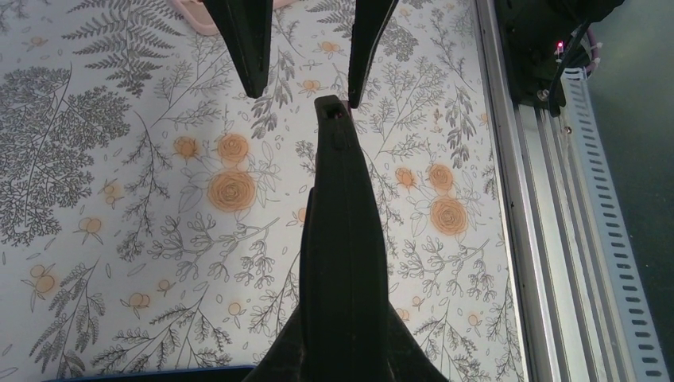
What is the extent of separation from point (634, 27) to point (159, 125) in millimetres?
665

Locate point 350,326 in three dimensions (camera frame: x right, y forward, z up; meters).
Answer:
(0.002, 0.064, -0.025)

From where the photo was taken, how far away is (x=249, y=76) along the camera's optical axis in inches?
6.89

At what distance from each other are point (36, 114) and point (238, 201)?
0.581 feet

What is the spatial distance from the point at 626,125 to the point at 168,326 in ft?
1.834

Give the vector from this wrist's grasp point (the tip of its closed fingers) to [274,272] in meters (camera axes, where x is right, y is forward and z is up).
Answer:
(-0.053, 0.182, -0.032)

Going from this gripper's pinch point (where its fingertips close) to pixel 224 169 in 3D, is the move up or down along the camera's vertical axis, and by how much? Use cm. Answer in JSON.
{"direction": "up", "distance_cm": 5.2}

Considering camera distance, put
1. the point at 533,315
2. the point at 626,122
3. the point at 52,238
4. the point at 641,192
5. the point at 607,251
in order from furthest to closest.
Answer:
1. the point at 626,122
2. the point at 641,192
3. the point at 607,251
4. the point at 533,315
5. the point at 52,238

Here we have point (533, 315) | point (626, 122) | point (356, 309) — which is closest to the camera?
point (356, 309)

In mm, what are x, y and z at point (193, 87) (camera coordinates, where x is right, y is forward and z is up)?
(-135, 319, 96)

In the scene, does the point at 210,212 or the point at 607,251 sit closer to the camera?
the point at 210,212

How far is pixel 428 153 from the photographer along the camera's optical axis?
1.167 ft

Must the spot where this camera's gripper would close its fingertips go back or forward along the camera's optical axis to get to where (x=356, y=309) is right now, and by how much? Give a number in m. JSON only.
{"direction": "back", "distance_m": 0.030}

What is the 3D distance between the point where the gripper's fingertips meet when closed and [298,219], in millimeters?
206

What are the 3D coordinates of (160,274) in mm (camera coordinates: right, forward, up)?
(-133, 257, -63)

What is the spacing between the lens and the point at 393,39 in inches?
15.79

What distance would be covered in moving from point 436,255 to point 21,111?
37.0cm

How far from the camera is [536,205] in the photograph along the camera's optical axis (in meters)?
0.362

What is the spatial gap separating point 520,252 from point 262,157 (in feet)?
0.872

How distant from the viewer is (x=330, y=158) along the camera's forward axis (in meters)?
0.086

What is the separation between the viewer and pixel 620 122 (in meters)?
0.436

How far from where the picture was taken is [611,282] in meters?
0.345

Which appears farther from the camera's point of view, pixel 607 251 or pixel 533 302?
pixel 607 251

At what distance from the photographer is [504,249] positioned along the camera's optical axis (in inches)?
13.23

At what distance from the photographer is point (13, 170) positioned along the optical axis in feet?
0.849

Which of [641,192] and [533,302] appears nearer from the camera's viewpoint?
[533,302]

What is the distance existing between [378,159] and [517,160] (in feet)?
0.533
